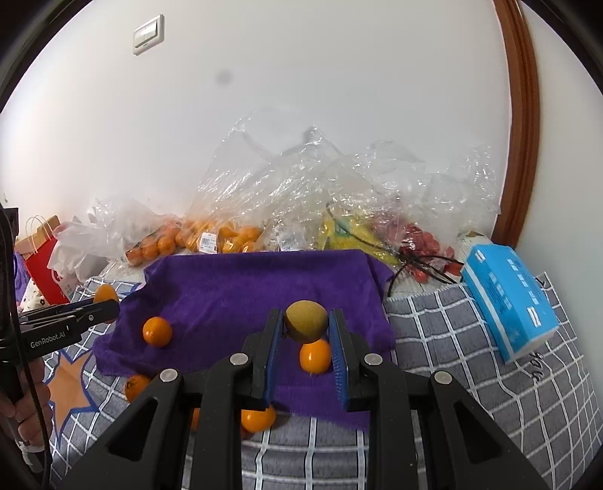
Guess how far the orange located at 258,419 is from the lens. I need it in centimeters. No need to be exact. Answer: 16 centimeters.
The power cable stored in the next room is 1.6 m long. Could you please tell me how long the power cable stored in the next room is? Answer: 1.6 m long
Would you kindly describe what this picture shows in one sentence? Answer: A black gripper holds a round yellow-green fruit above a purple cloth and a grey checked cloth with oranges scattered around, with clear plastic bags of fruit and a blue box near a white wall.
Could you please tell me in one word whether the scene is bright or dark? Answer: Bright
